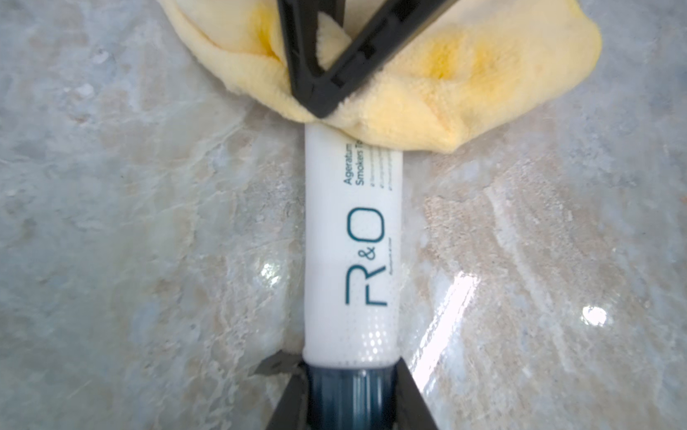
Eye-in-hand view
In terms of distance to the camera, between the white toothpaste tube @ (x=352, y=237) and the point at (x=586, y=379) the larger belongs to the point at (x=586, y=379).
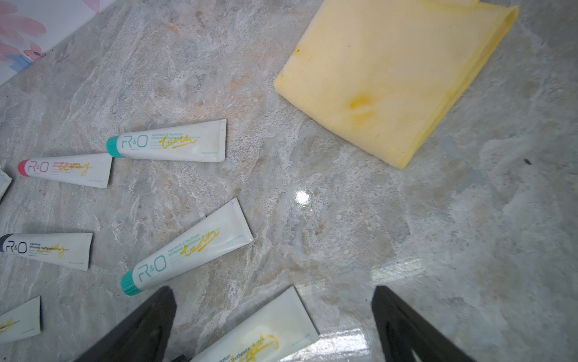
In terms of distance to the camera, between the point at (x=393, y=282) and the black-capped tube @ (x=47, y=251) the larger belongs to the black-capped tube @ (x=47, y=251).
